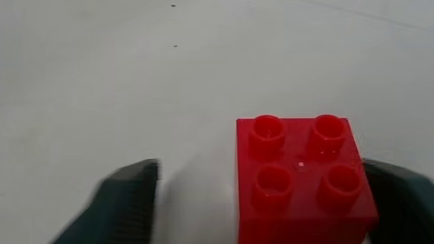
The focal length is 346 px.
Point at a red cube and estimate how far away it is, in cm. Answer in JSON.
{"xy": [306, 189], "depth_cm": 7.9}
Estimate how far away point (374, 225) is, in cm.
7.5
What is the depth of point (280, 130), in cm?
8.7
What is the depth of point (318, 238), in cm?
8.2
